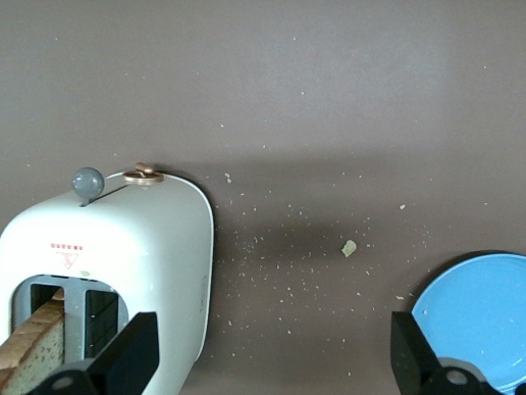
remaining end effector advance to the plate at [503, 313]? about 10.8 inches
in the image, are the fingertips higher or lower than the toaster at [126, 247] lower
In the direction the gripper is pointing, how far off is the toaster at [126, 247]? about 4.8 inches
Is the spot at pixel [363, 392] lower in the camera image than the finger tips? yes
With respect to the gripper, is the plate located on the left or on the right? right
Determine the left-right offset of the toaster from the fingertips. left: 4.6 inches
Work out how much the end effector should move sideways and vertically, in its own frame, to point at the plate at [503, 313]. right: 9.5 inches, down: 5.0 inches
